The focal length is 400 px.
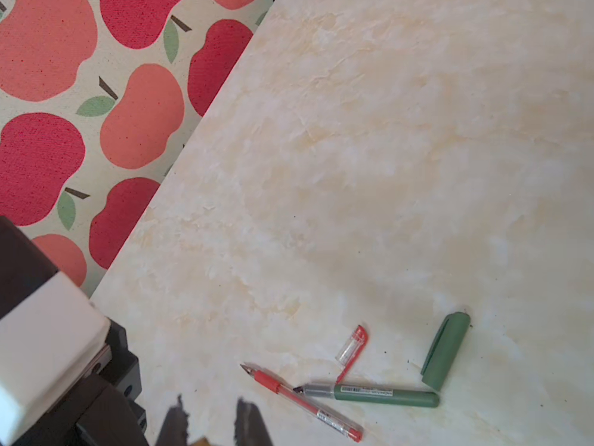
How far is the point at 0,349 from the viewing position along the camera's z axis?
0.273ft

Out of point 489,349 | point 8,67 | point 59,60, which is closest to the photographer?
point 489,349

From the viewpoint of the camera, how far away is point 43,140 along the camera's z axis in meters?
0.573

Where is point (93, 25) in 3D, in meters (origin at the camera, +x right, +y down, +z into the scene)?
(-0.324, -0.297, 0.573)

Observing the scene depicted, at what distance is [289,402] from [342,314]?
9.2cm

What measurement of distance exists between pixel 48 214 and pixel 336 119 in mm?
495

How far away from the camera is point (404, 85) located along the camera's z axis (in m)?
0.478

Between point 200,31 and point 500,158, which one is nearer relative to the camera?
point 500,158

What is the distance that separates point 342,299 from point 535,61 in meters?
0.266

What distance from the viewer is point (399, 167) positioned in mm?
438

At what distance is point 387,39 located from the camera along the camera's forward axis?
52.2 centimetres

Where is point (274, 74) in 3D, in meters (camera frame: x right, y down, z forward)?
(-0.039, -0.219, 0.624)

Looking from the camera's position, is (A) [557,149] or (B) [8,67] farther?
(B) [8,67]

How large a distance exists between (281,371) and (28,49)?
1.811 feet

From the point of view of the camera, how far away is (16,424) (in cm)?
8.4

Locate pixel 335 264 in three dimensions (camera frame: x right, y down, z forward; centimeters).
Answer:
(3.4, 3.9, 43.1)

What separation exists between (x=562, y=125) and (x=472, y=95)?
0.269ft

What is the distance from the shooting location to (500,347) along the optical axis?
13.12 inches

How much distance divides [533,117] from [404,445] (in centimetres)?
27.4

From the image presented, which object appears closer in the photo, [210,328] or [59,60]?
[210,328]

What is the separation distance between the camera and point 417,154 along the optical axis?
0.434 metres

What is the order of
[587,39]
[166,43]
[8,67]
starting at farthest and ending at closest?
[166,43], [8,67], [587,39]

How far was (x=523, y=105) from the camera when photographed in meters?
0.398
